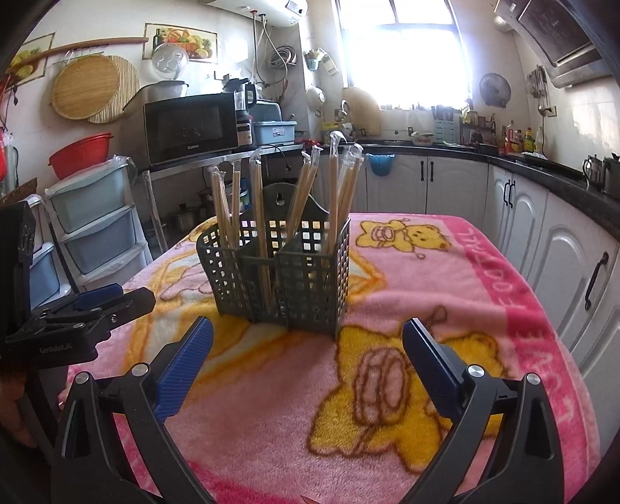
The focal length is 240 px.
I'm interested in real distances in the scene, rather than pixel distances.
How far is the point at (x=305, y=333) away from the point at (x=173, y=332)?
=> 188 millimeters.
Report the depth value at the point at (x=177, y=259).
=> 509 millimeters.
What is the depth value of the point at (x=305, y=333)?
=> 273 millimeters.
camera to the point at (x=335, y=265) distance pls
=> 219 millimeters.
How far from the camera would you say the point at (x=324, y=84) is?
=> 1770 millimeters.
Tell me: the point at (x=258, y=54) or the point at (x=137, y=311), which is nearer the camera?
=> The point at (x=137, y=311).
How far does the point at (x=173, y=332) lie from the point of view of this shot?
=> 286 millimeters.
